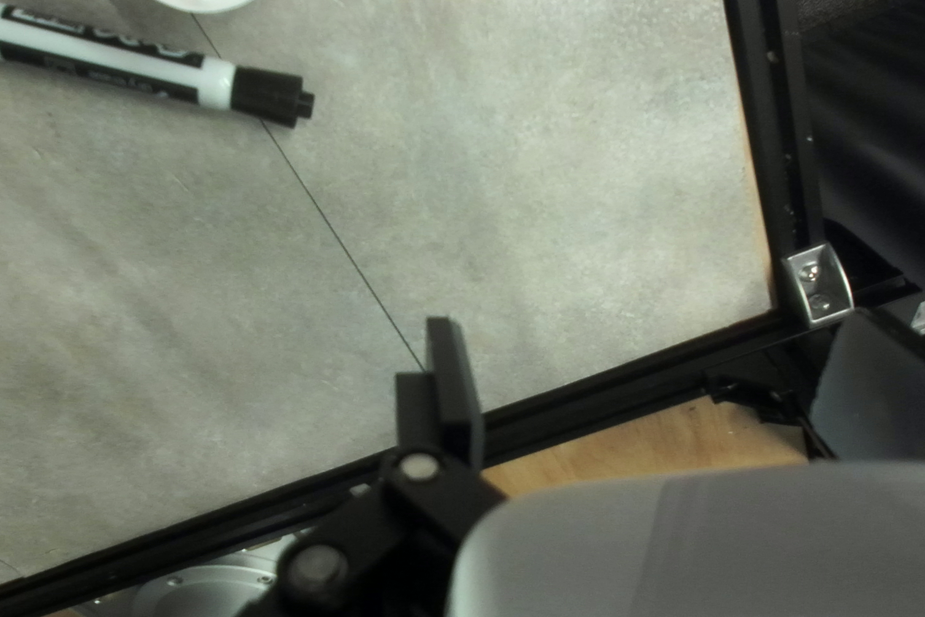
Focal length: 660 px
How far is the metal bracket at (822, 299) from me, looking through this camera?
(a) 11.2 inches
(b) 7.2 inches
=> a
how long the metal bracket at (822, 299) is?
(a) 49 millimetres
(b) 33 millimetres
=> b
